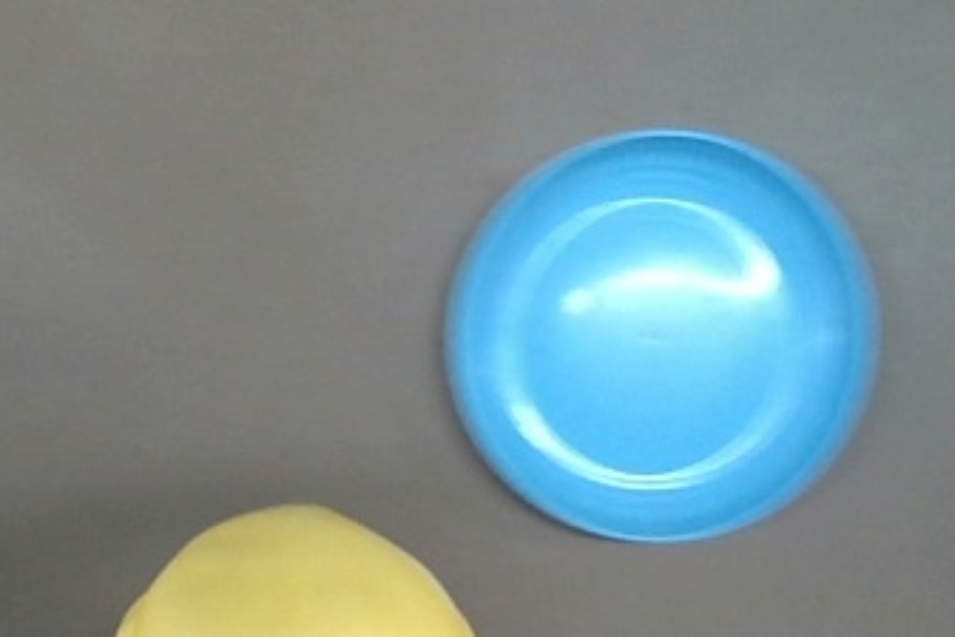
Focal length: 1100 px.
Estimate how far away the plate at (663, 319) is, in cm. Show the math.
Real size ~ 20.7 cm
Edge pixels: (447, 335), (876, 335)
Size in pixels = 876 - 447 = 429 px
Distance from the camera = focal length * real size / size in pixels = 1100 * 20.7 / 429 = 53.1 cm
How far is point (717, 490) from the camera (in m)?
0.546
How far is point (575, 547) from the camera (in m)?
0.564
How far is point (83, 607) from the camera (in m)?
0.586
